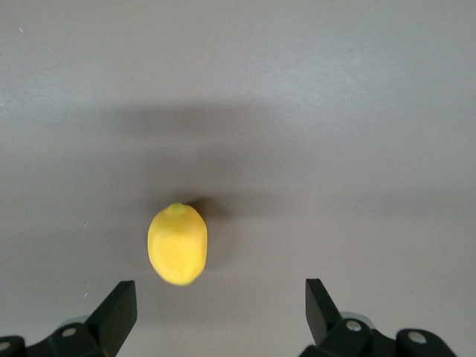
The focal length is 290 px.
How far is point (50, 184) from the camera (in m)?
0.332
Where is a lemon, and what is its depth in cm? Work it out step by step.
Position in the image: (177, 230)
Opposite edges: (177, 203), (177, 285)
Apparent span = 285 - 203 = 82 px
Actual span ~ 8.6 cm
Distance = focal length * actual span / apparent span = 290 * 8.6 / 82 = 30.4 cm
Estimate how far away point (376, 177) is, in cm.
30.9
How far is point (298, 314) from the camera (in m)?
0.361
